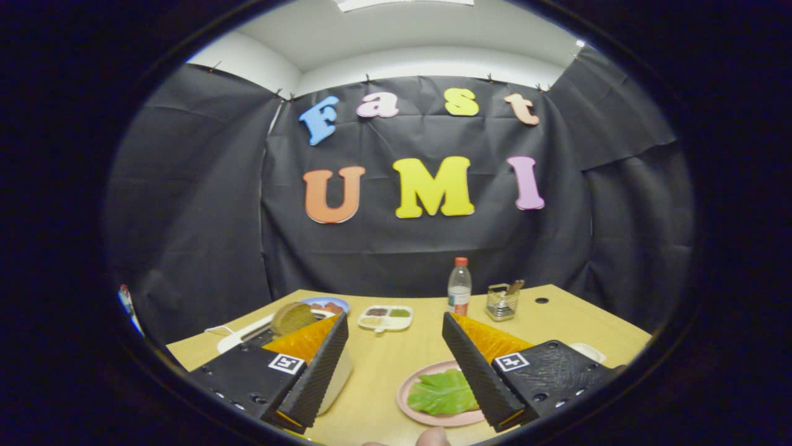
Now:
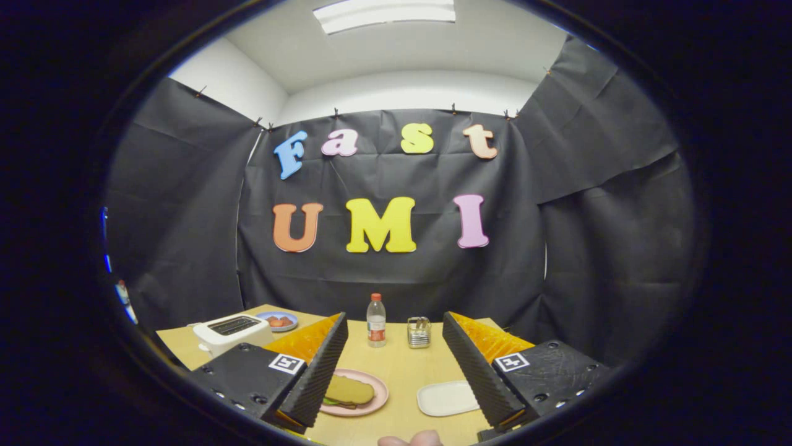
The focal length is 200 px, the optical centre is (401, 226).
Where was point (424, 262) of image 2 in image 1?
[483, 225]
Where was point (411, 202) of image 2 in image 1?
[465, 161]
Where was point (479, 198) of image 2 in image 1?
[531, 160]
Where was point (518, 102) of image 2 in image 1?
[548, 78]
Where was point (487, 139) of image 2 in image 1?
[528, 107]
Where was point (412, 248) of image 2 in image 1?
[470, 210]
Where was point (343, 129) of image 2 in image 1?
[379, 93]
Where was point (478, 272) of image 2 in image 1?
[534, 236]
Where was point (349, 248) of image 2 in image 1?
[399, 213]
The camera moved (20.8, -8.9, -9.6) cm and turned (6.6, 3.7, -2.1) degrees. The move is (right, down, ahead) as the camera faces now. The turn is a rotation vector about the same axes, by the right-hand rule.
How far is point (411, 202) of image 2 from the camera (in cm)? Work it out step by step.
Match in image 1: (465, 161)
Lens distortion: too large to triangulate
Depth by eye ≈ 103.1 cm
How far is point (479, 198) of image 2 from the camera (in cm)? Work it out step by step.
Match in image 1: (531, 160)
Lens distortion: too large to triangulate
Depth by eye ≈ 99.5 cm
